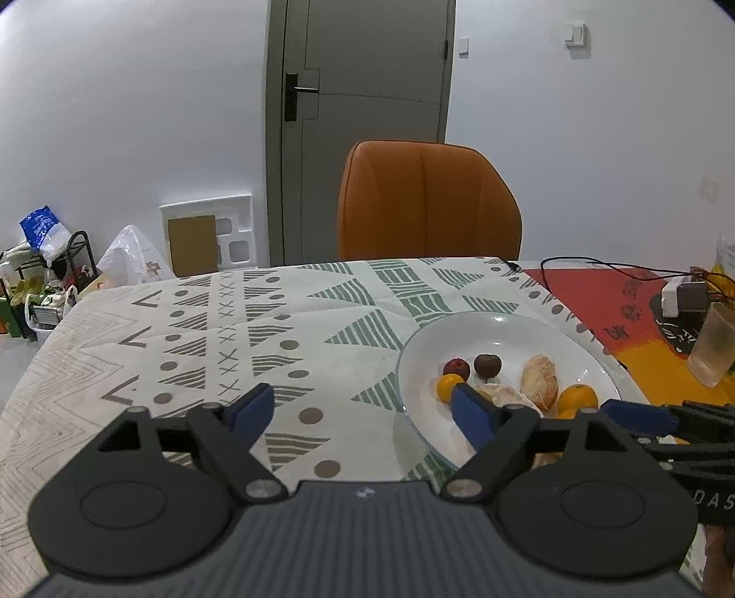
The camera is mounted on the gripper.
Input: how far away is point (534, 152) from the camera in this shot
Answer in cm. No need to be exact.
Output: About 101 cm from the camera.
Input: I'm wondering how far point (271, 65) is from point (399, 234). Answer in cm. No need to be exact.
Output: They're about 112 cm apart.
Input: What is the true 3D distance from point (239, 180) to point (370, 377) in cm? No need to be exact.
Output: That's roughly 143 cm.
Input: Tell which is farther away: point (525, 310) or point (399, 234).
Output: It's point (399, 234).
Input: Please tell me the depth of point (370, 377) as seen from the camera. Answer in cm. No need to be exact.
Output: It's roughly 30 cm from the lens.
